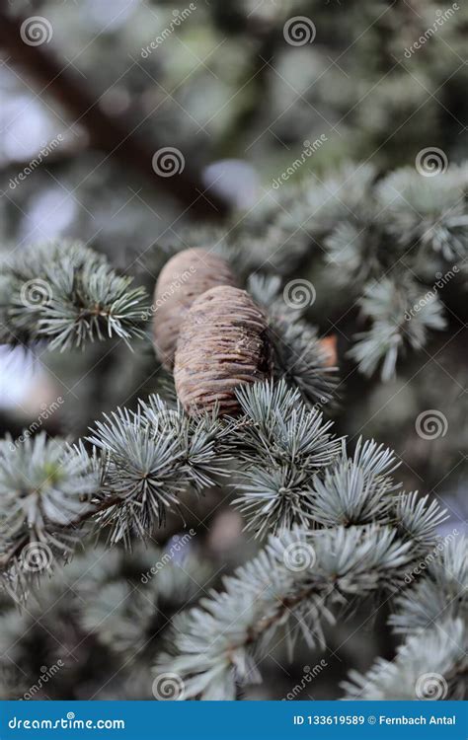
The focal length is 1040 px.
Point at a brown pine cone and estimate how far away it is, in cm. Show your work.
Location: (220, 350)
Opposite edges: (198, 412), (240, 290)
Size in the image = √((240 - 198)² + (412 - 290)²) = 129 px
Real size ≈ 6.7 cm
Depth = focal length · real size / size in the image = 1040 · 6.7 / 129 = 54.0 cm
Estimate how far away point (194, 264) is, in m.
0.615
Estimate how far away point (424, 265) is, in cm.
69.2
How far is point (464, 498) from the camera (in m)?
0.717
